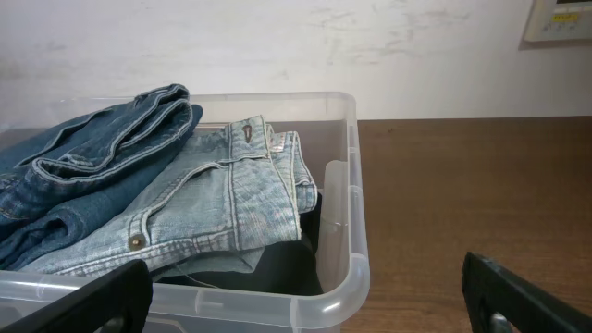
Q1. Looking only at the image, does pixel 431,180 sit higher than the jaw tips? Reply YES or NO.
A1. YES.

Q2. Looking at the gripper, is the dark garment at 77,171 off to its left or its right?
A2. Easy: left.

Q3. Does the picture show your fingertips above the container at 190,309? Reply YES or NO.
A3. YES.

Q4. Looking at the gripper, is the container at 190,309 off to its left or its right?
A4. Easy: left.

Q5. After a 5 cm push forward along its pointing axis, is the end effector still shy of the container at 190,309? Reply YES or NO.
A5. NO.

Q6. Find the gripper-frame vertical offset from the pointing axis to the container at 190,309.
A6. Move 39 mm down.

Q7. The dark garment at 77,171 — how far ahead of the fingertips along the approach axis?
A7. Estimated 105 mm.

